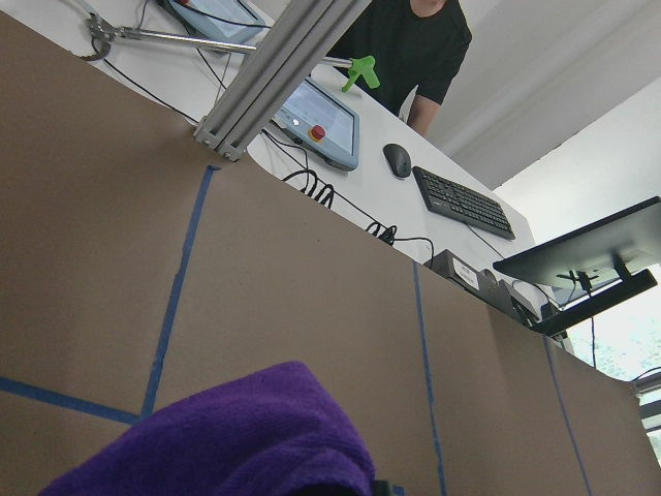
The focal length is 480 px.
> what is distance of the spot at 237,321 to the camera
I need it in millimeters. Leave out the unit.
543
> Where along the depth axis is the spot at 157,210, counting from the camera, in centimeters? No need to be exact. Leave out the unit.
55
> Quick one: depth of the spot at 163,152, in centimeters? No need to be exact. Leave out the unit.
60
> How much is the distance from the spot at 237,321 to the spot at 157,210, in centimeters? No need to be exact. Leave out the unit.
16
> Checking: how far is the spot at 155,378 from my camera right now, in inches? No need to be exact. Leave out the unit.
18
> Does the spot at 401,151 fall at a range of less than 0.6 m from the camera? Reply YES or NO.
NO
